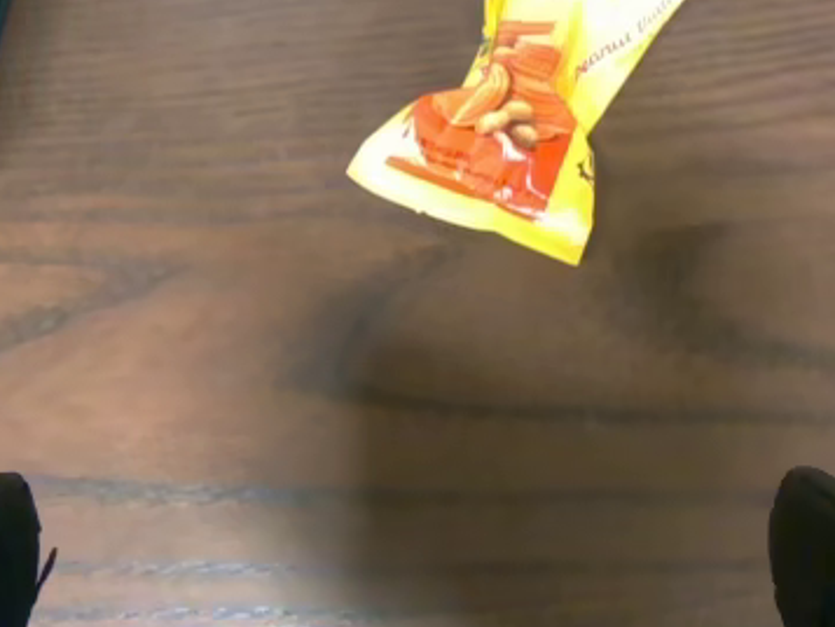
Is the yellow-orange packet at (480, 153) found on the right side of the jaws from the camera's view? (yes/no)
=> Yes.
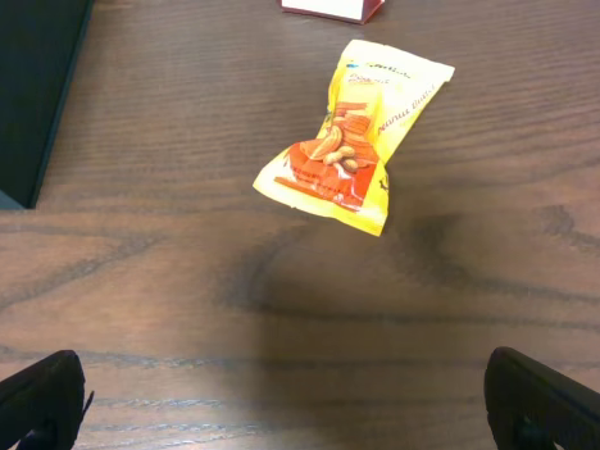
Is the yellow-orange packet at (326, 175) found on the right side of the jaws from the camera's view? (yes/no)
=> Yes.
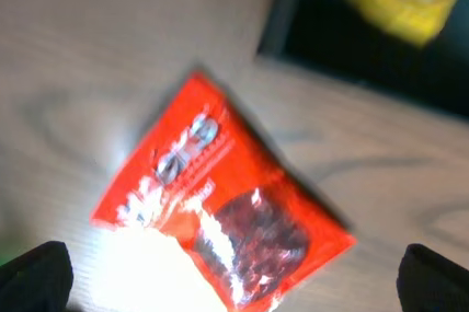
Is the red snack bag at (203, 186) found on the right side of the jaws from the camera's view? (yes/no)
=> No.
